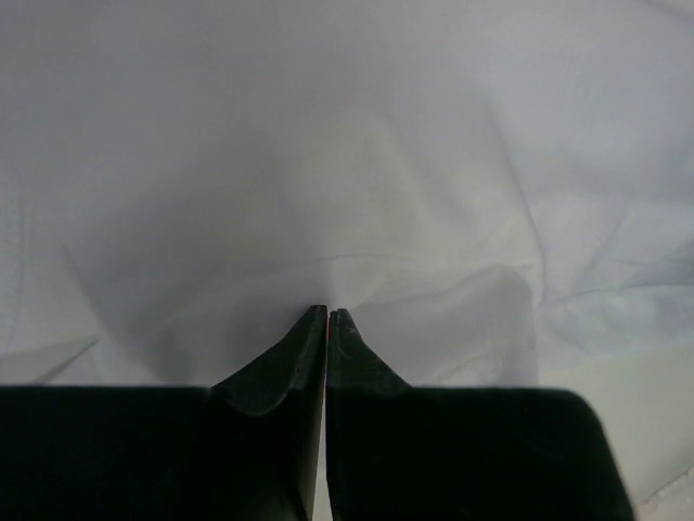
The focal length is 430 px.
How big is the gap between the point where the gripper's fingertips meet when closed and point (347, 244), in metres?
0.031

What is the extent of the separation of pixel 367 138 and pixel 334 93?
0.019m

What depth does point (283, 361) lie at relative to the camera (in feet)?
0.304

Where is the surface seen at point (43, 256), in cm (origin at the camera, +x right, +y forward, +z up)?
(-9.4, 13.3, 0.3)

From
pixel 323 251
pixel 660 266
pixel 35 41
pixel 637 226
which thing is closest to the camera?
pixel 35 41

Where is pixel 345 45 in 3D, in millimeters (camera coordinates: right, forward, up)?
(1, 133, 70)

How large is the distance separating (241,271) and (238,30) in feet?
0.261

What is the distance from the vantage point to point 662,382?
327 millimetres

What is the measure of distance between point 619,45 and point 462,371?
161 mm

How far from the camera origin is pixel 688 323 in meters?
0.295

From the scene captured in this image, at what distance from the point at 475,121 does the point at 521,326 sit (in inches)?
4.58

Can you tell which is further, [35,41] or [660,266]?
[660,266]

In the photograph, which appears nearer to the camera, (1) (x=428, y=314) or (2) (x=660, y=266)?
(1) (x=428, y=314)

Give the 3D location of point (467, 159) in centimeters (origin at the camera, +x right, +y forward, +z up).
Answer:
(4.9, 16.6, 4.2)

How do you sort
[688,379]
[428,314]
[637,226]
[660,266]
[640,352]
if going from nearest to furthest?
[428,314] → [637,226] → [660,266] → [640,352] → [688,379]

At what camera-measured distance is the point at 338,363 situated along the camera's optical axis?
0.092 meters

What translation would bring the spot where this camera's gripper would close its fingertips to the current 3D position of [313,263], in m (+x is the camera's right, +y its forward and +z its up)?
(-0.005, 0.015, 0.019)

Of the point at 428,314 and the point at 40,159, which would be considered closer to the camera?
the point at 40,159

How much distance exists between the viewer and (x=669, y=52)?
18.0cm

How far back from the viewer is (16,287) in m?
0.134

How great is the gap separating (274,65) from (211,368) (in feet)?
0.385

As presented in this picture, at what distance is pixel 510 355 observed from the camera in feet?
0.757

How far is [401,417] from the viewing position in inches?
1.28

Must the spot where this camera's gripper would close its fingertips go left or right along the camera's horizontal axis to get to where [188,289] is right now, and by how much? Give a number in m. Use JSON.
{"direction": "left", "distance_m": 0.051}

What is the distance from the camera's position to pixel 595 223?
0.206 meters

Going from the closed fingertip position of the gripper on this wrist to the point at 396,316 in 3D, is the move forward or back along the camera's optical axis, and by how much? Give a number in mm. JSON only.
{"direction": "forward", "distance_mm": 41}

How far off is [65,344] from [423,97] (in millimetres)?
154
